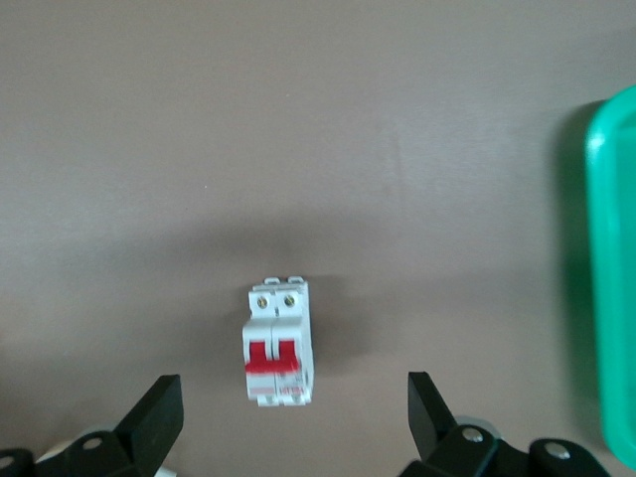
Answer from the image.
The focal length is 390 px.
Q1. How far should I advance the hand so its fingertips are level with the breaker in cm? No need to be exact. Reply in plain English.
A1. 6 centimeters in the pointing direction.

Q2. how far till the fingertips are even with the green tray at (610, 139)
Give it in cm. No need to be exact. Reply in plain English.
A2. About 9 centimeters, forward only.

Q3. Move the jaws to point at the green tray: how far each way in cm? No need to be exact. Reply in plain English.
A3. Correction is 19 centimeters to the right and 11 centimeters up.

